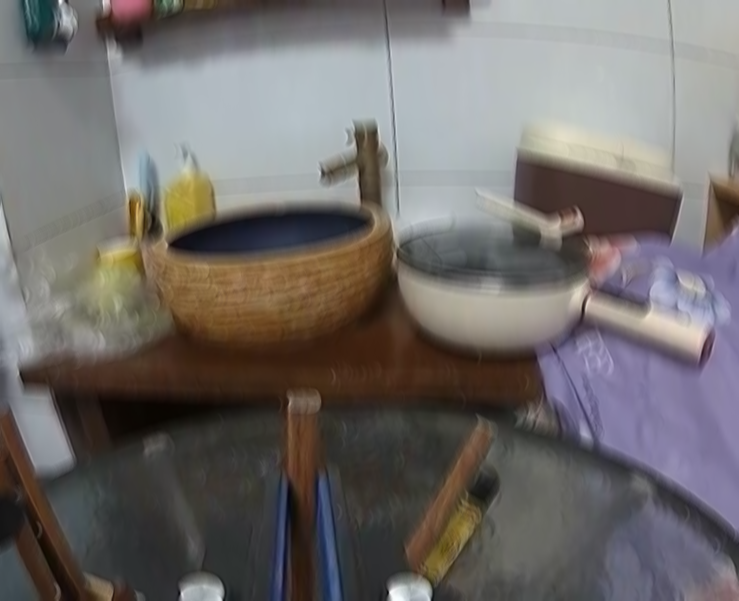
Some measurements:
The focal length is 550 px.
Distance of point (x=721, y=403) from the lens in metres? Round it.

About 0.55 m from the camera.

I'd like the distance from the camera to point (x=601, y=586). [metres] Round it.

0.36 m from the camera.

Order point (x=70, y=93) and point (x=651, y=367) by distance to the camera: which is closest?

Point (x=651, y=367).

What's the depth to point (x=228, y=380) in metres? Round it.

I'd say 0.72 m.

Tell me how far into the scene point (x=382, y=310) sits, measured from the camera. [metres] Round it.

Roughly 0.90 m.

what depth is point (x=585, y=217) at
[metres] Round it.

Its depth is about 0.82 m.

